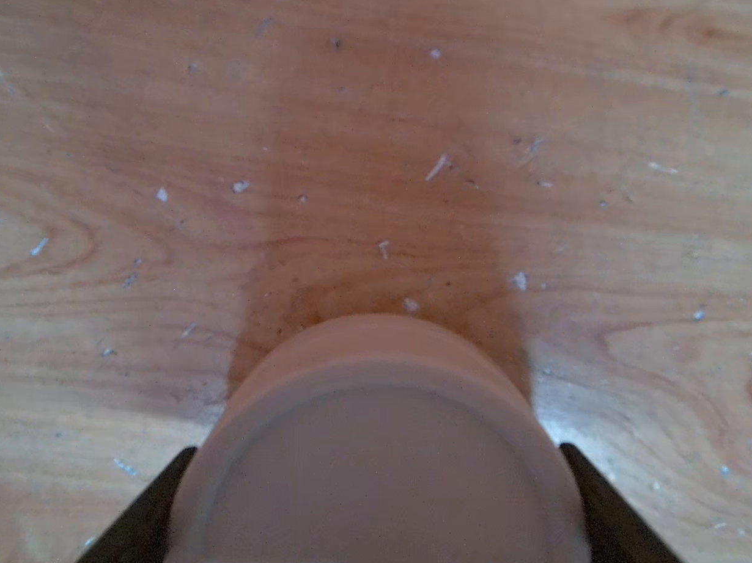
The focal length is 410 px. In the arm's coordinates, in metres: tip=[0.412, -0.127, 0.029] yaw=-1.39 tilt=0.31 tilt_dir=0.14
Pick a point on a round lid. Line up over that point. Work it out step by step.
Round lid: at (383, 489)
Where the gripper would land: (376, 467)
Offset right in the picture: about 0.001 m
Offset up in the picture: about 0.015 m, after correcting for the viewing angle (in raw pixels, the point is below the landing spot)
Picture right, in the arm's axes = (cos(yaw), sin(yaw)) = (cos(-1.39), sin(-1.39)) = (0.180, -0.984)
Picture up, in the arm's axes = (-sin(yaw), cos(yaw)) = (0.984, 0.180)
Move = offset right * picture right + offset up * picture up = 0.001 * (0.180, -0.984) + 0.015 * (0.984, 0.180) = (0.015, 0.002) m
New position = tip + move = (0.412, -0.127) + (0.015, 0.002) = (0.427, -0.125) m
Distance to move = sqrt(0.015^2 + 0.002^2) = 0.015 m
Lined up already (within 0.02 m)? 0.015 < 0.02, so yes
